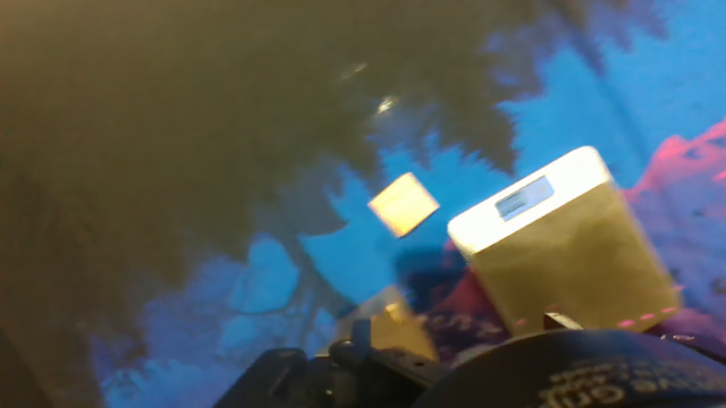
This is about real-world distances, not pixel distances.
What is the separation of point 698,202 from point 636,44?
0.113m

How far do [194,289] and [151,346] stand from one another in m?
0.052

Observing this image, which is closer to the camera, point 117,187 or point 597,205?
point 597,205

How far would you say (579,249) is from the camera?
1.107 feet

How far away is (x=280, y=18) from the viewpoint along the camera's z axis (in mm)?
346

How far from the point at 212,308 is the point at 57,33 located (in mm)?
217

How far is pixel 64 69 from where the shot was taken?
354 mm

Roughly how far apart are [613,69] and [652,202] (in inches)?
3.64

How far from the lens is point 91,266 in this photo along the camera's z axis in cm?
36.4

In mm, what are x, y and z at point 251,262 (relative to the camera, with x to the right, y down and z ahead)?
(-83, 39, 359)

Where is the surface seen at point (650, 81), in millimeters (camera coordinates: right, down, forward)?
(185, -83, 341)

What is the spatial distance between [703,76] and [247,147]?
30.8 cm

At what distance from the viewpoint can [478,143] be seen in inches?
13.70

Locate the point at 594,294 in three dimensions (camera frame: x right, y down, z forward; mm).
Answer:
(148, 58, 340)

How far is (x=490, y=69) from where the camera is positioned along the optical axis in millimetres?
344

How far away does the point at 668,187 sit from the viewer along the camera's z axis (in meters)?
0.345

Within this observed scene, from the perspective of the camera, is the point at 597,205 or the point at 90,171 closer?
the point at 597,205

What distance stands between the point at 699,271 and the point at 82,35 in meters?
0.449

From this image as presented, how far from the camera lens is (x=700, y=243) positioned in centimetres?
34.7

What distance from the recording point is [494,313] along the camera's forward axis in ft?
1.159
